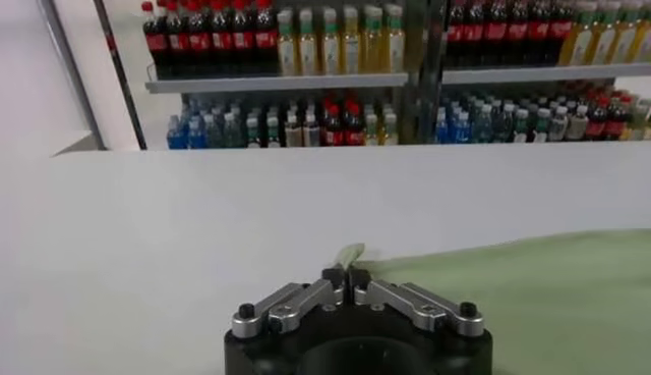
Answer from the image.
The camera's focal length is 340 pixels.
Find out if pixel (225, 207) is farther than 0.5 m from the camera
no
hey which is further back, pixel (209, 52) or pixel (303, 174)
Reply in plain English.
In terms of distance to the camera, between pixel (209, 52) and pixel (303, 174) the larger belongs to pixel (209, 52).
What's the z-distance of pixel (151, 121) from the camera? Reply in plain English.
From the look of it, pixel (151, 121) is 1.271 m from the camera.
